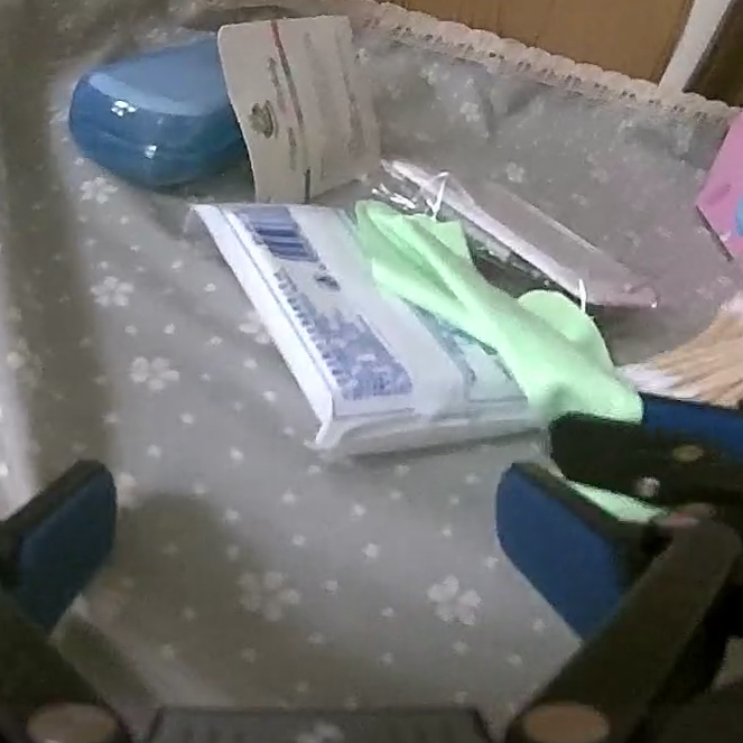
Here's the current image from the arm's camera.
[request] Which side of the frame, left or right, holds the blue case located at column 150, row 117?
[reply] Left
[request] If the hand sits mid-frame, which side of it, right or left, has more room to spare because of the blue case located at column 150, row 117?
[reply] Right
